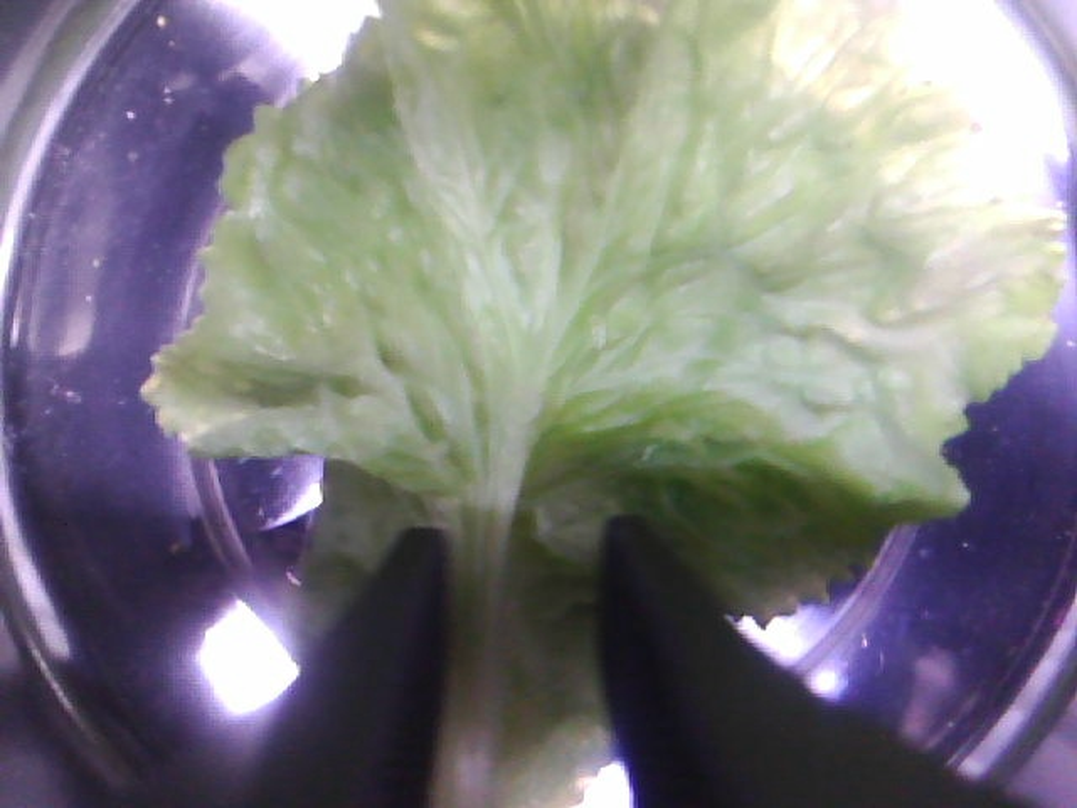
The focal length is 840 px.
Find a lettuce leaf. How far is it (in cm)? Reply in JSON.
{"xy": [623, 287], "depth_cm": 11.3}
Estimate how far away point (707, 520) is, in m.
0.120
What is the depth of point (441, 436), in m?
0.116
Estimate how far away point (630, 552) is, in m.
0.105
